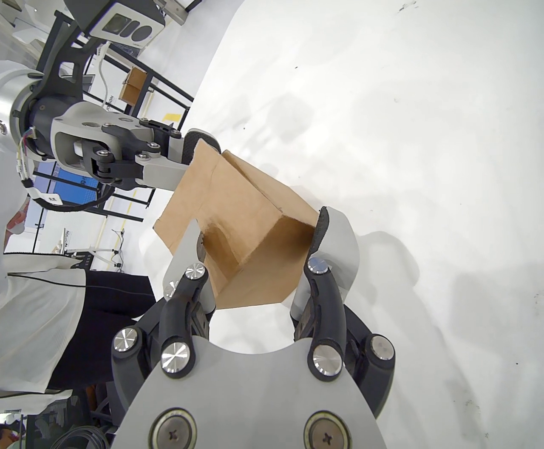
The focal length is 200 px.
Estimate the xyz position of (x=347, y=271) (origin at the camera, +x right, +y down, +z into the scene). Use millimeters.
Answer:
(40, 26, 94)

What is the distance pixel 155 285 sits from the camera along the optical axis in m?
0.366

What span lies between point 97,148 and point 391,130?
8.25 inches

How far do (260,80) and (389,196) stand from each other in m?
0.247

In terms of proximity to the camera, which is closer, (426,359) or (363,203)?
(426,359)

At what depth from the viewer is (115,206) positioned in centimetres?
242.8

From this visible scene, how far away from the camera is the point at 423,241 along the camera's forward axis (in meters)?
0.119

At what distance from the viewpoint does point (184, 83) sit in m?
2.236

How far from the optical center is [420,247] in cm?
12.0

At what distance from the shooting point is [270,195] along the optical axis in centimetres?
11.6

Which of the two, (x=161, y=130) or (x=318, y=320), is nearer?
(x=318, y=320)

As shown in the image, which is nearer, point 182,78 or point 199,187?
point 199,187

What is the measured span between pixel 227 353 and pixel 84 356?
73.9cm

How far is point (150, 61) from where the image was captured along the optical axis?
3.621m

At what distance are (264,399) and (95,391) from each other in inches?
65.40

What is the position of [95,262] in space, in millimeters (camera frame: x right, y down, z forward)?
(-1664, 456, 2024)

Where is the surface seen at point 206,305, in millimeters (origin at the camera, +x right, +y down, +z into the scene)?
(-24, 39, 90)

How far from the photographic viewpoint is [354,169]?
0.529 ft

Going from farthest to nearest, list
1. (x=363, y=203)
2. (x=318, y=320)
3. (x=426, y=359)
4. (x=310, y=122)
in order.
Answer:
(x=310, y=122) > (x=363, y=203) > (x=426, y=359) > (x=318, y=320)

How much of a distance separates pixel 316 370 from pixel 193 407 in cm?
3.3

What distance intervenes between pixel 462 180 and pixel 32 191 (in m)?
0.307

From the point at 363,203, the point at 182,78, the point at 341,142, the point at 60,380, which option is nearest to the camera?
the point at 363,203

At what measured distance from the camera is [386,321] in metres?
0.123
